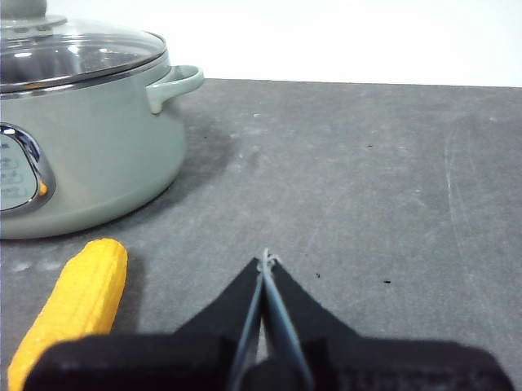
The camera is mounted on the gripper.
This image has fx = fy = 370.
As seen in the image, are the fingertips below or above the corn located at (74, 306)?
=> Above.
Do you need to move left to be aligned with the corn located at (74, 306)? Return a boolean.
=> True
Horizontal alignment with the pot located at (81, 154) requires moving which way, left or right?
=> Left.
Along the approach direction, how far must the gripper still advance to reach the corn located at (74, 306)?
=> 2.7 in.
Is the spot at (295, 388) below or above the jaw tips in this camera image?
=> Below.
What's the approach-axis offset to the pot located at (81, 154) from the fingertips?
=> 6.3 in.
